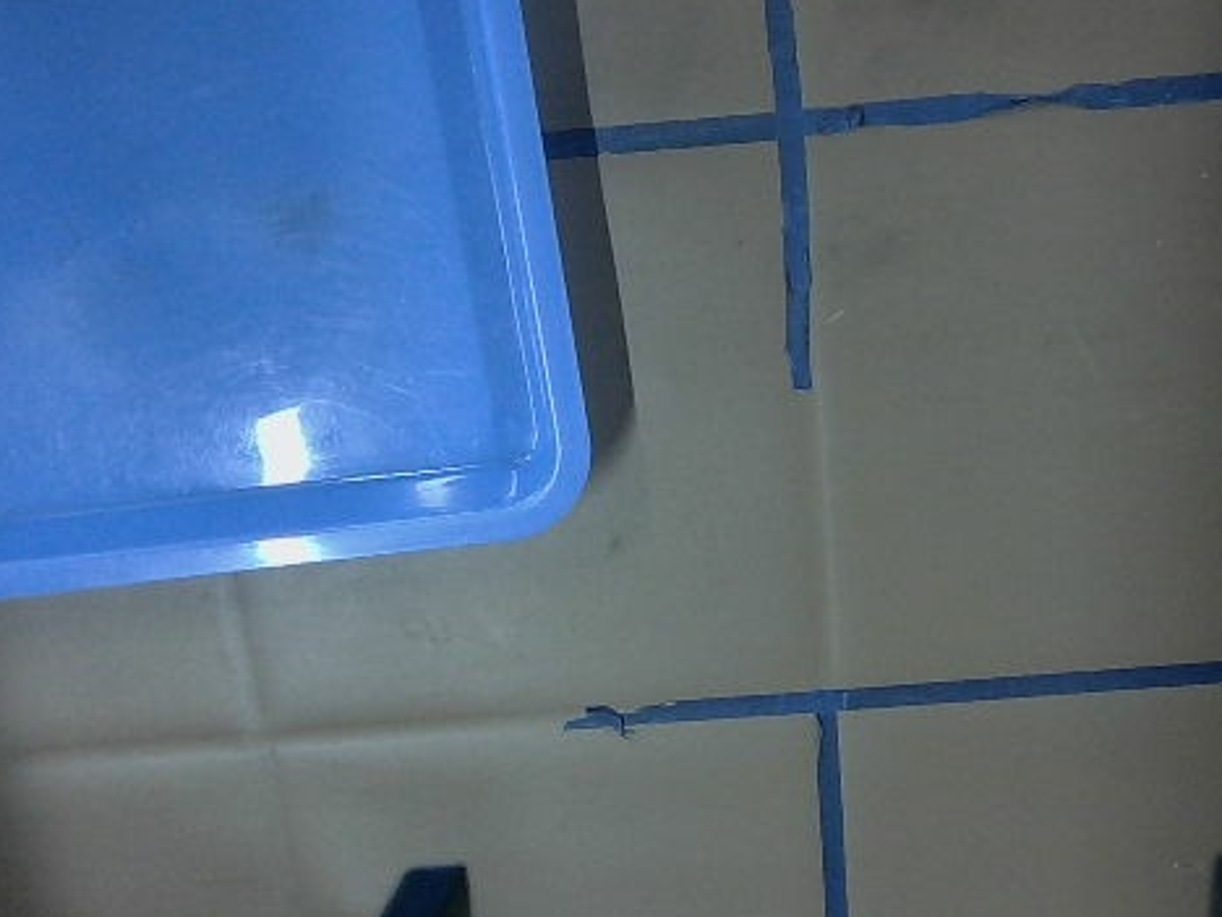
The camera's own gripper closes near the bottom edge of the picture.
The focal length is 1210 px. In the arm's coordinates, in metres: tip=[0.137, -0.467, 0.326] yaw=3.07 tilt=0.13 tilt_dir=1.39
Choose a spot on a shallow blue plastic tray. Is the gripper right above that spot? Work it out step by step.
Shallow blue plastic tray: pixel (236, 317)
Where the gripper would land: (788, 411)
Gap right in the picture ≈ -0.214 m
Gap up in the picture ≈ 0.041 m
Picture right, in the arm's axes = (cos(yaw), sin(yaw)) = (cos(3.07), sin(3.07)) = (-0.997, 0.072)
Picture up, in the arm's axes = (-sin(yaw), cos(yaw)) = (-0.072, -0.997)
Move = gap right × picture right + gap up × picture up = -0.214 × (-0.997, 0.072) + 0.041 × (-0.072, -0.997) = (0.210, -0.056) m
Target = tip + move = (0.137, -0.467) + (0.210, -0.056) = (0.347, -0.523) m
Length of the move = √(0.210² + (-0.056)²) = 0.217 m
Lined up (within 0.02 m)? 0.217 ≥ 0.02, so no
